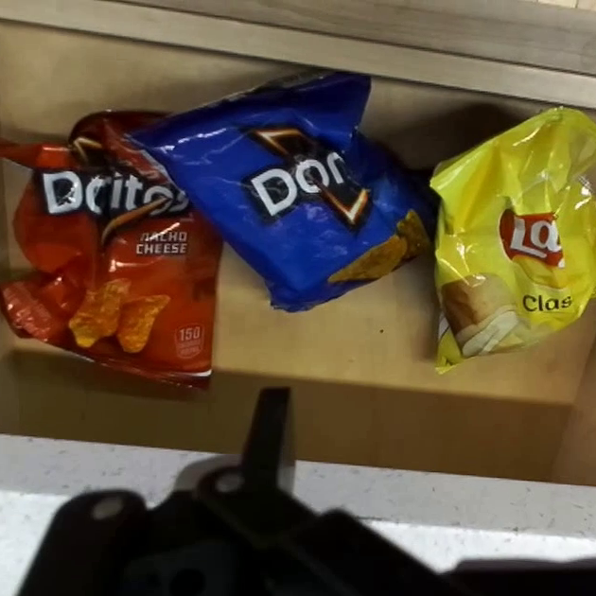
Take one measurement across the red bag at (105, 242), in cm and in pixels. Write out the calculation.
Actual size: about 13.3 cm
Opposite edges: (99, 112), (112, 367)
Size in pixels = sqrt((112 - 99)^2 + (367 - 112)^2) = 255 px
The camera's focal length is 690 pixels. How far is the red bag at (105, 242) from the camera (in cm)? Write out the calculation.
Depth = focal length * actual size / size in pixels = 690 * 13.3 / 255 = 36.0 cm
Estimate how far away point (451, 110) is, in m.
0.360
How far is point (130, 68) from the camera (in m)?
0.347
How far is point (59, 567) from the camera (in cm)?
9.5
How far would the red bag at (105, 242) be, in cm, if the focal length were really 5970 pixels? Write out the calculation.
Depth = focal length * actual size / size in pixels = 5970 * 13.3 / 255 = 311.4 cm
